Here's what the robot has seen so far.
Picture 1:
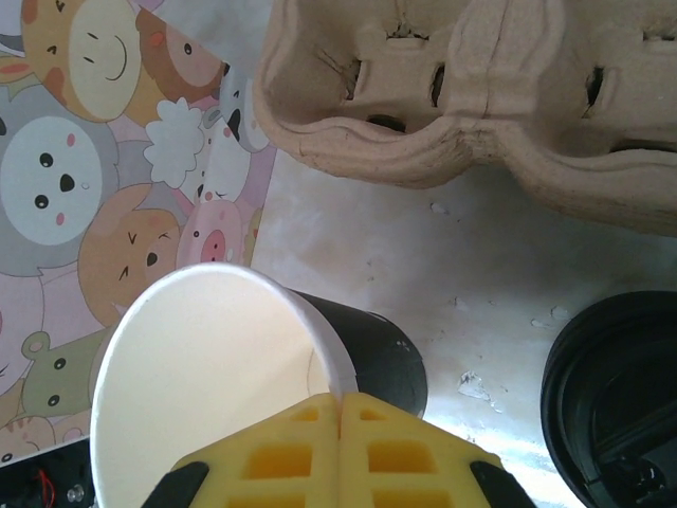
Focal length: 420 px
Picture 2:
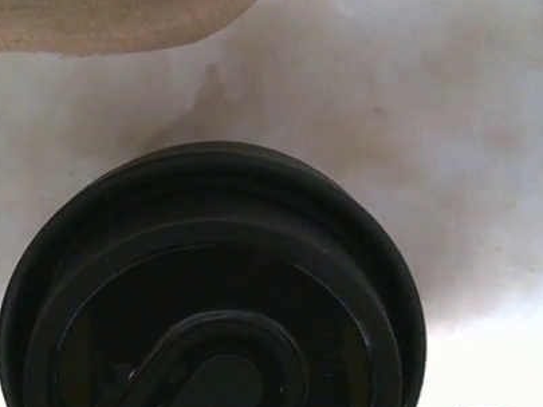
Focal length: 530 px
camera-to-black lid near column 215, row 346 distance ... 9.3 centimeters
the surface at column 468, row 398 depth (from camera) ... 15.9 centimeters
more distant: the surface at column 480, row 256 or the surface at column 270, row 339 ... The surface at column 480, row 256
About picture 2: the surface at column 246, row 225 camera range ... 9.0 centimeters
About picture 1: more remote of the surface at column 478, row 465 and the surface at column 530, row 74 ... The surface at column 530, row 74
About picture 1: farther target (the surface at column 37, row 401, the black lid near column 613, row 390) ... The surface at column 37, row 401
